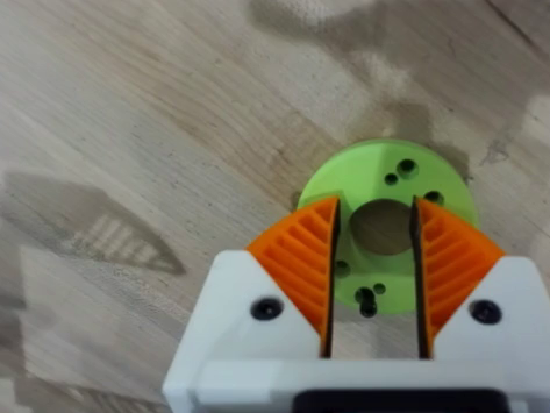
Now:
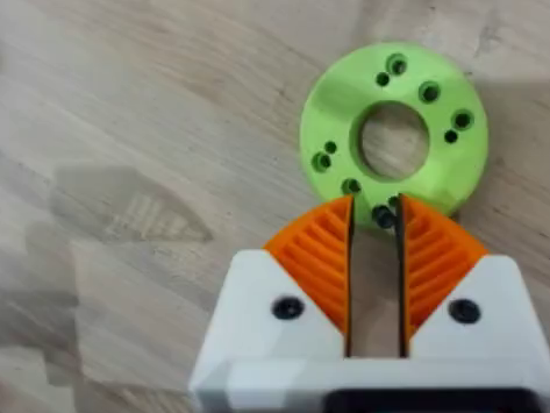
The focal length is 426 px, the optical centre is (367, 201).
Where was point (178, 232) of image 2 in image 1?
[147, 260]
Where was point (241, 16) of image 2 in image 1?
[248, 62]
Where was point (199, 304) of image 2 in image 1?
[163, 327]
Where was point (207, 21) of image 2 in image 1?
[208, 56]
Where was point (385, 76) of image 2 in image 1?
[394, 176]
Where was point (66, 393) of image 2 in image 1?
[6, 385]
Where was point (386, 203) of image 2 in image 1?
[370, 290]
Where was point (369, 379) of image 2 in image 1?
on the gripper
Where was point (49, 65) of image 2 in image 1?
[3, 56]
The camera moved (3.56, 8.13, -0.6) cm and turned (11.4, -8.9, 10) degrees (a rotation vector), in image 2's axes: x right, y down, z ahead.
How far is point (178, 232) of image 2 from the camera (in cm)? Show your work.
Same point in image 1: (147, 260)
Lens distortion: small
Without the rotation = (147, 260) rotated by (-11.4, 8.9, -10) degrees = (236, 375)
Shift in y = 375 - 232 = 143 px
Pixels from centre = 375 - 201 = 174 px
Depth = (focal length × move down - pixels from centre × move ahead) / shift = (426 × 8.13 - 174 × (-0.6)) / 143 = (3463.38 - (-104.4)) / 143 = 3567.78 / 143 = 24.9 cm
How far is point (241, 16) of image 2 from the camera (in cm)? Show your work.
Same point in image 1: (248, 62)
Lens distortion: small
Without the rotation = (248, 62) rotated by (-11.4, 8.9, -10) degrees = (306, 169)
Shift in y = 169 - 16 = 153 px
Pixels from centre = 169 - 201 = -32 px
Depth = (focal length × move down - pixels from centre × move ahead) / shift = (426 × 8.13 - (-32) × (-0.6)) / 153 = (3463.38 - 19.2) / 153 = 3444.18 / 153 = 22.5 cm
